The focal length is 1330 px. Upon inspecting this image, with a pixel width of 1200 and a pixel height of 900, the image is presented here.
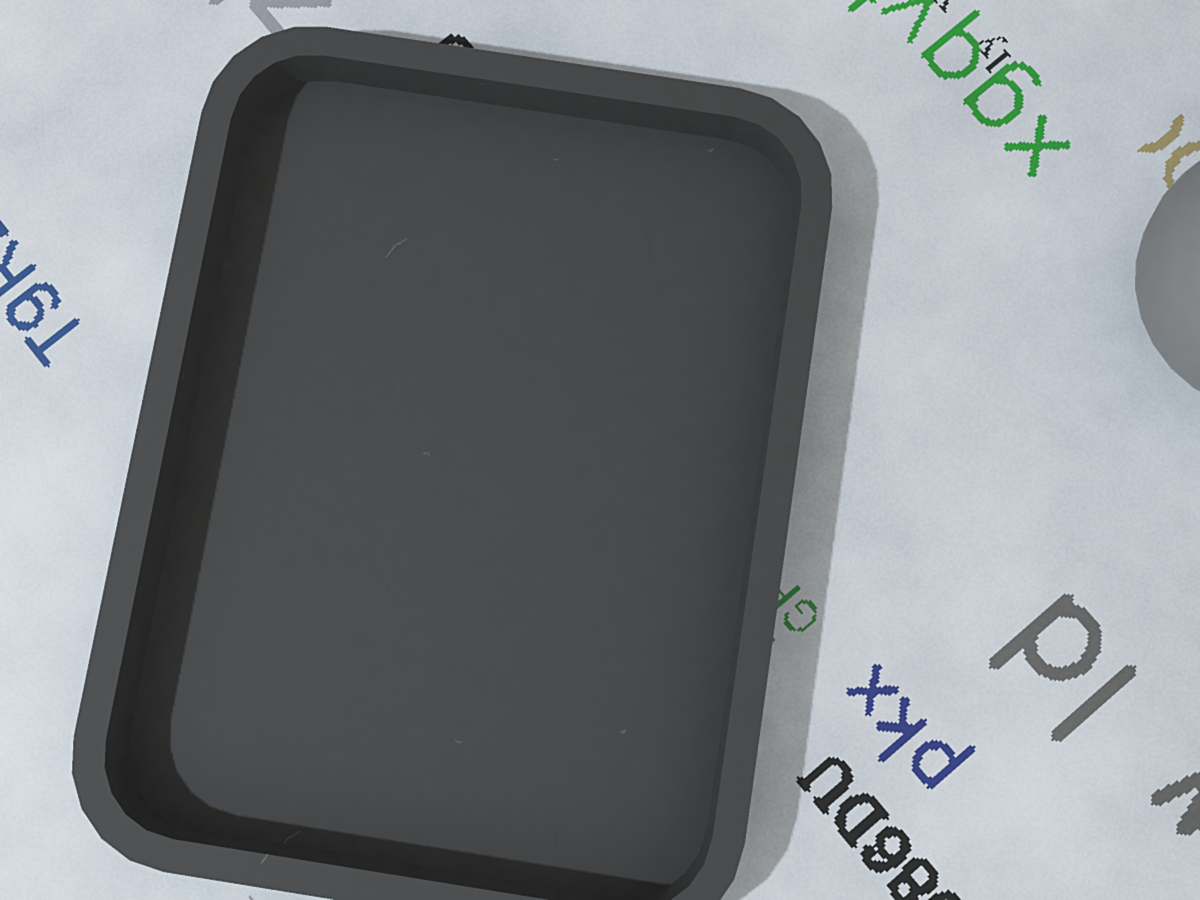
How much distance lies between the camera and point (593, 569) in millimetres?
329

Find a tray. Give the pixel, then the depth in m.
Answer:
[459,480], 0.332 m

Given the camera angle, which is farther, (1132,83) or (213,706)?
(1132,83)

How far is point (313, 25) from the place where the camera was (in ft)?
1.15

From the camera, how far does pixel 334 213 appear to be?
341 millimetres

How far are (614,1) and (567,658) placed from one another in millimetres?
173

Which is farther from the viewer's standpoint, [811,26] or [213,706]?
[811,26]

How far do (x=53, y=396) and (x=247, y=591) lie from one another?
7.2 centimetres

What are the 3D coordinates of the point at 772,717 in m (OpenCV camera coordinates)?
(0.043, 0.066, 0.327)

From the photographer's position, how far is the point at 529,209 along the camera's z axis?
13.45 inches

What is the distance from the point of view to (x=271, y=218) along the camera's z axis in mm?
341

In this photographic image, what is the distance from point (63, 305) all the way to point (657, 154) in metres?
0.16

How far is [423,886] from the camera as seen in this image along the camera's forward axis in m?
0.30

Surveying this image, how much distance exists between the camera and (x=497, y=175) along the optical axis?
343 mm

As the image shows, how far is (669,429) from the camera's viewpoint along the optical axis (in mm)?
334

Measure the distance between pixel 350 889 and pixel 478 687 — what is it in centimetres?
5.5

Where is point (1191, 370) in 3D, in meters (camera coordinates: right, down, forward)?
(0.136, -0.018, 0.306)
